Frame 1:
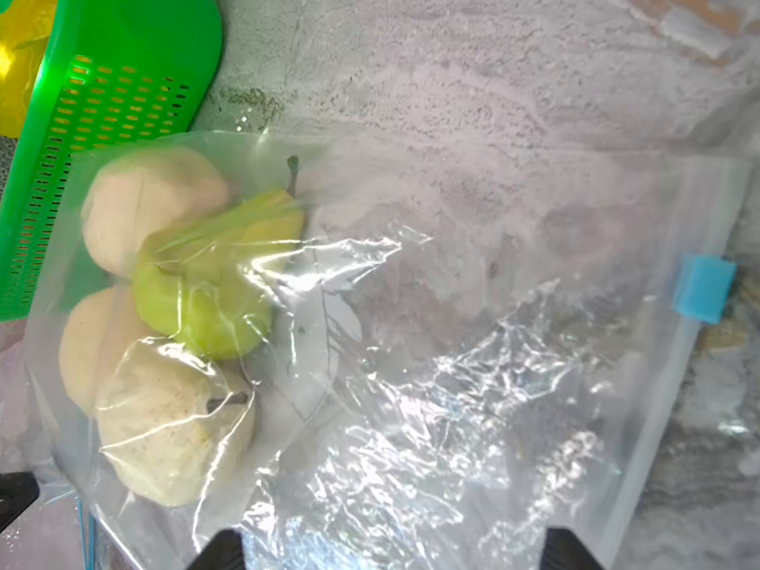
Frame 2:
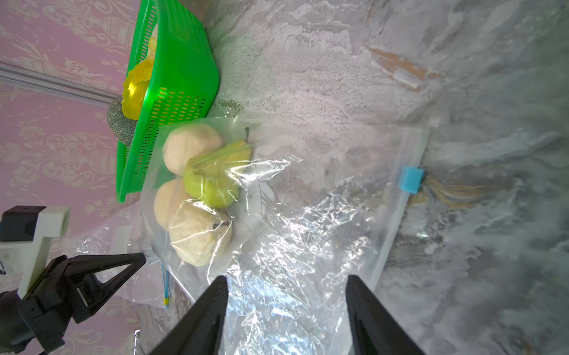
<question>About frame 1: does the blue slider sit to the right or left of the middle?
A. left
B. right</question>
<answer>B</answer>
